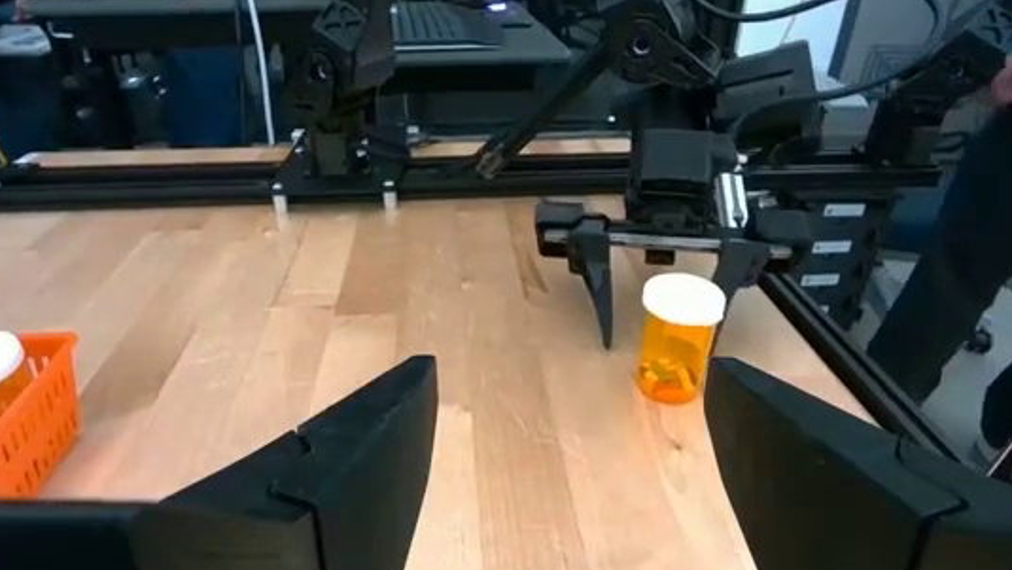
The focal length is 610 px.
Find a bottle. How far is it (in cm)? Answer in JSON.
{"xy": [680, 334], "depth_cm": 34.2}
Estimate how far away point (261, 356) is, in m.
0.398
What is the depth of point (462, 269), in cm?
50.0
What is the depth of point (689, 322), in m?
0.334
